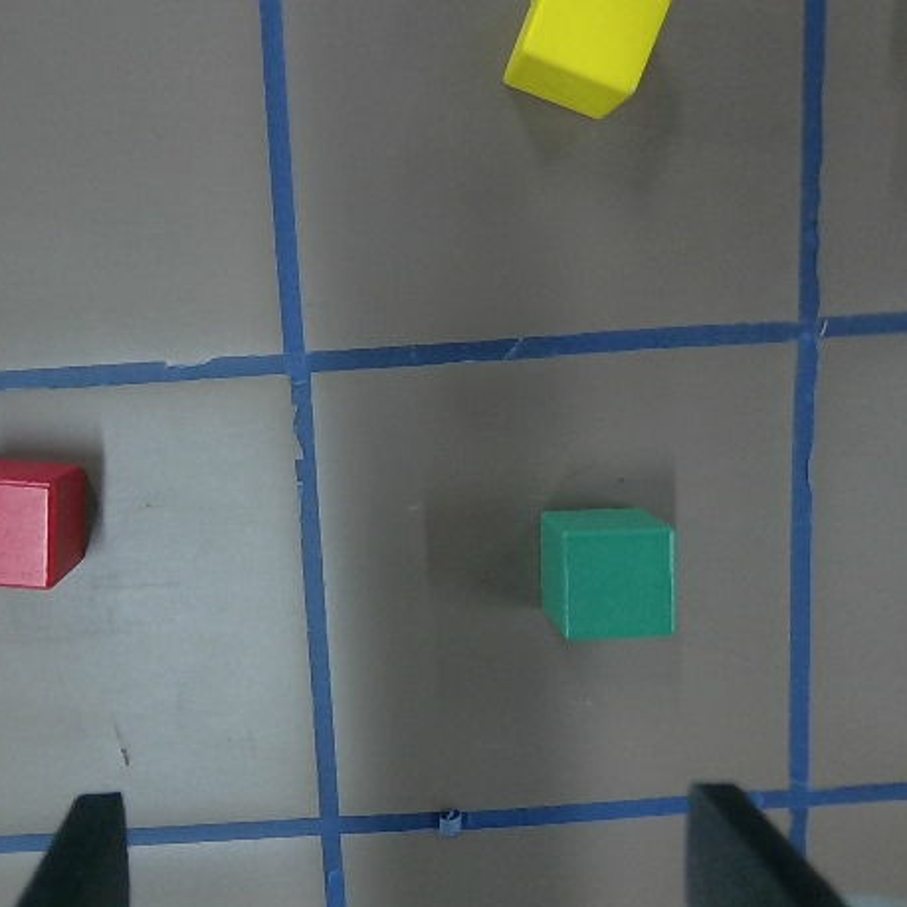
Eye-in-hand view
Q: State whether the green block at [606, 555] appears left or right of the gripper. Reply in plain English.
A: To reach the green block at [606, 555], the hand has to go right.
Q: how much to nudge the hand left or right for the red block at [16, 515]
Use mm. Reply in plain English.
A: To be in line with the red block at [16, 515], the fingertips should slide 151 mm left.
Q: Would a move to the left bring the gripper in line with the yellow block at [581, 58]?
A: No.
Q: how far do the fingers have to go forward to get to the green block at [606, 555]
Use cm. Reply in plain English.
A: Projected onto the approach axis, the distance from the fingertips to the green block at [606, 555] comes to 24.5 cm.
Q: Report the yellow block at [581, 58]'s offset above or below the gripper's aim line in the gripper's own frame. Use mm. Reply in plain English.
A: For the arm to point straight at the yellow block at [581, 58], its up/down shift in the gripper's frame is 202 mm up.
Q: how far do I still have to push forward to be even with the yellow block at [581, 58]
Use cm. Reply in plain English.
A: Measured along the approach axis, the fingertips are short of the yellow block at [581, 58] by 23.5 cm.
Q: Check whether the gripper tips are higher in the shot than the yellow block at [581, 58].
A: No.
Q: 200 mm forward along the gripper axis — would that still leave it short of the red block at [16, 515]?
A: Yes.
